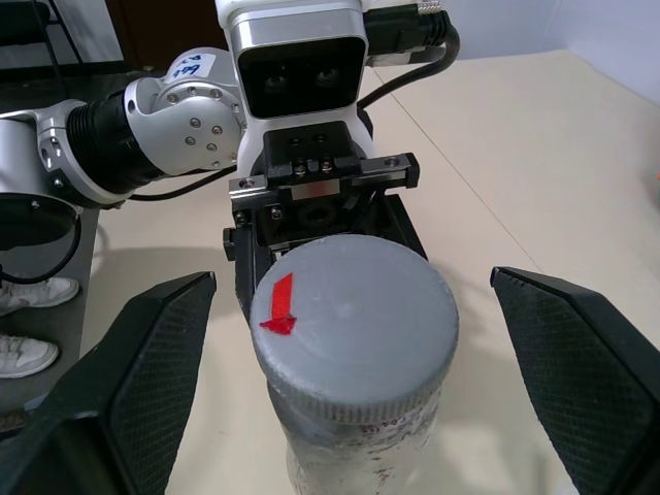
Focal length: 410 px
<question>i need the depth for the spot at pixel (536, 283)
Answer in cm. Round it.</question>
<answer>9cm</answer>
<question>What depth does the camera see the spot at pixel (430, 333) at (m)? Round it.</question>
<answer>0.08m</answer>
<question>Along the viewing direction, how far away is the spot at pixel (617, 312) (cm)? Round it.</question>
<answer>7cm</answer>
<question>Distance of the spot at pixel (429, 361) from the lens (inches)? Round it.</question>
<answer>3in</answer>
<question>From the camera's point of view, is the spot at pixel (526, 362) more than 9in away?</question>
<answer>No</answer>
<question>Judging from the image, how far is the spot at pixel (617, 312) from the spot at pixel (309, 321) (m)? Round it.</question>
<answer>0.06m</answer>
